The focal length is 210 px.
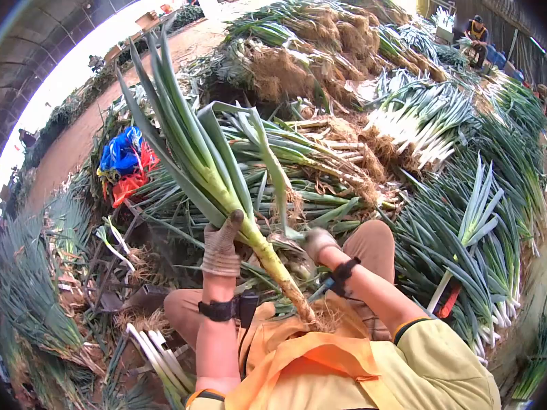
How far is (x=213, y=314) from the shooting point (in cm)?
30.4

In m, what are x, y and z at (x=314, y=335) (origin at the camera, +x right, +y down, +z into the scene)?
(0.067, 0.210, 0.287)

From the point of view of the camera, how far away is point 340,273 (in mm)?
424

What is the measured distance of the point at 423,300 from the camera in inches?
19.18

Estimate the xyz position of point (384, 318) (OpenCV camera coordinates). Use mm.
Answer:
(214, 217, 321)

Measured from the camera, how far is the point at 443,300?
1.530 feet

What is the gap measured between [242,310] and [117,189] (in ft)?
3.554

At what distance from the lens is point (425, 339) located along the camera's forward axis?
18.4cm

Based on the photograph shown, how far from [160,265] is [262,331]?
88.0 cm

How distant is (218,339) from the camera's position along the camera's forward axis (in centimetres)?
28.9

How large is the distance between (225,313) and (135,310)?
27.50 inches

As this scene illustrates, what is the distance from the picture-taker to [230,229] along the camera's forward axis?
0.320 m

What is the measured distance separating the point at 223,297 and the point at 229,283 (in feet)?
0.088

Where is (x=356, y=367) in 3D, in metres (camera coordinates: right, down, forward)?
(0.093, 0.181, 0.170)

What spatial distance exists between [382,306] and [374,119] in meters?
1.176

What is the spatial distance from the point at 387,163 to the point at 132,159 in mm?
1480

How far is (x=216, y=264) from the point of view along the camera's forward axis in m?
0.312

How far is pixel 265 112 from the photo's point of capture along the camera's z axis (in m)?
1.280
